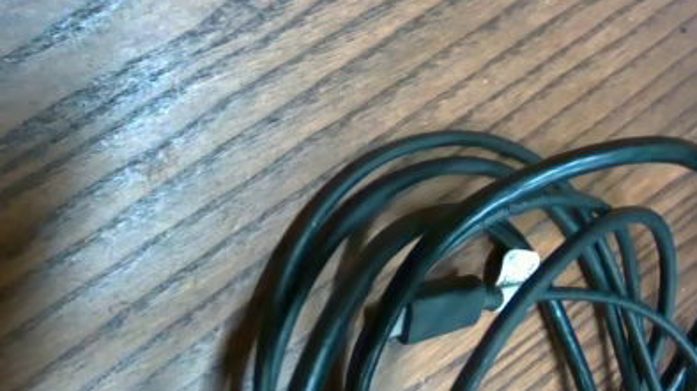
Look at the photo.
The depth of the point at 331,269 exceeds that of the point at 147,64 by 1 in.
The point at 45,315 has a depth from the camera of 4 in.
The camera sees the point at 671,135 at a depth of 7 in.
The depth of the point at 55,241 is 4 in.
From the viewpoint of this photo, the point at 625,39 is 6 in away.
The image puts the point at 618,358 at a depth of 7 in.
